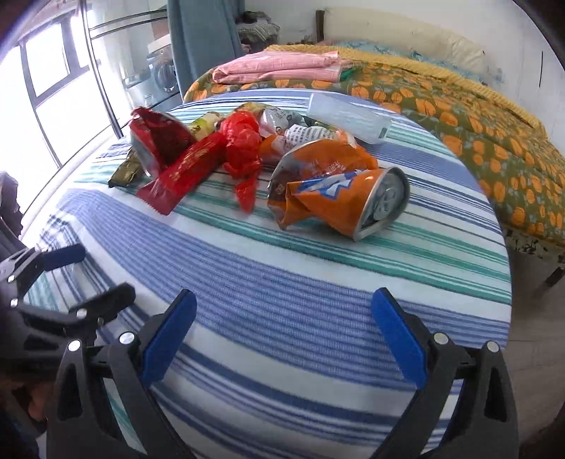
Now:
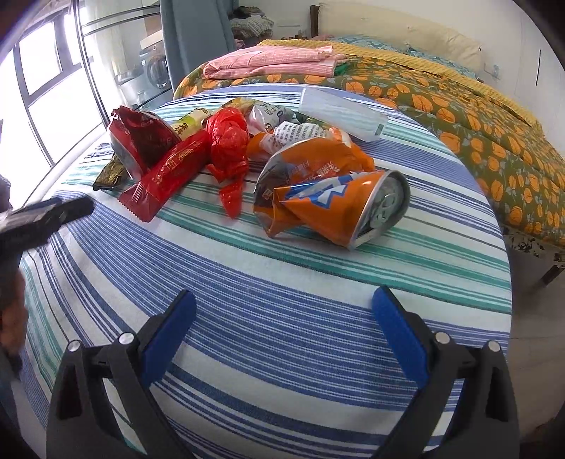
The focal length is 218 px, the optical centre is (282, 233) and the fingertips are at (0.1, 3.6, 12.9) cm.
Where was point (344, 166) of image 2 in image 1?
[349, 164]
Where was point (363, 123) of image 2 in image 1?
[368, 127]
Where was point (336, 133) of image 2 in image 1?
[342, 135]
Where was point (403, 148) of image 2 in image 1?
[405, 150]
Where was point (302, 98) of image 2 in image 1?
[310, 103]
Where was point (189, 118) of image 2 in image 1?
[202, 121]
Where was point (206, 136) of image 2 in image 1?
[220, 137]
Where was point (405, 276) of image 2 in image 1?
[406, 266]
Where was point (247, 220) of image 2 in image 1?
[260, 214]
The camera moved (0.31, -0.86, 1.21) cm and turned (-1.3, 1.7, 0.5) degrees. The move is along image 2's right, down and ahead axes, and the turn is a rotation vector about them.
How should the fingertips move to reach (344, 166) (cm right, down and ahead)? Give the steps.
Same point in image 1: (349, 164)
Lens distortion: small
Corrected for the turn = (349, 164) rotated by (1.3, -1.7, -0.5) degrees = (342, 159)
Disparity in y = 159 - 166 = -7 px, too small to triangulate
Estimated depth ~ 13.5 cm
Right of the camera ~ 4.1 cm
Down from the camera ~ -4.5 cm
Offset = (right, down, depth) - fingertips = (4.1, -4.5, 13.5) - (0.1, 3.6, 12.9) = (4.0, -8.1, 0.6) cm
Between the fingers? no
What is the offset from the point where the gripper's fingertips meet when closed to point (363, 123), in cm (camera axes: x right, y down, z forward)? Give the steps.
Same point in image 1: (368, 127)
Lens distortion: too large to triangulate
Estimated depth ~ 18.4 cm
Right of the camera ~ 8.0 cm
Down from the camera ~ -10.9 cm
Offset = (right, down, depth) - fingertips = (8.0, -10.9, 18.4) - (0.1, 3.6, 12.9) = (7.9, -14.5, 5.5) cm
Between the fingers? no
